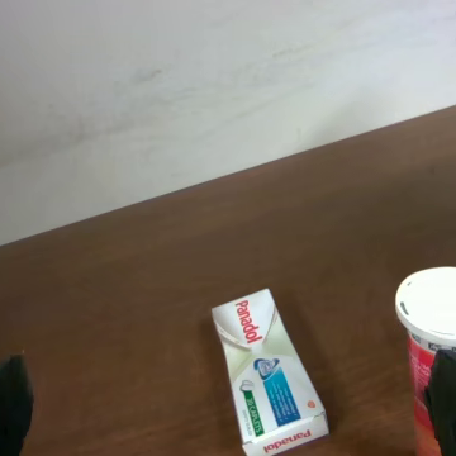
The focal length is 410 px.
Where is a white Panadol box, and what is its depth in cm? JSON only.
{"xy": [278, 404], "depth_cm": 24.8}
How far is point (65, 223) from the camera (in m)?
0.64
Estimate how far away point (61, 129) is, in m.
0.57
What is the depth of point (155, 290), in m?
0.43
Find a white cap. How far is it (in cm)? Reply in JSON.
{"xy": [450, 299], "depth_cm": 14.4}
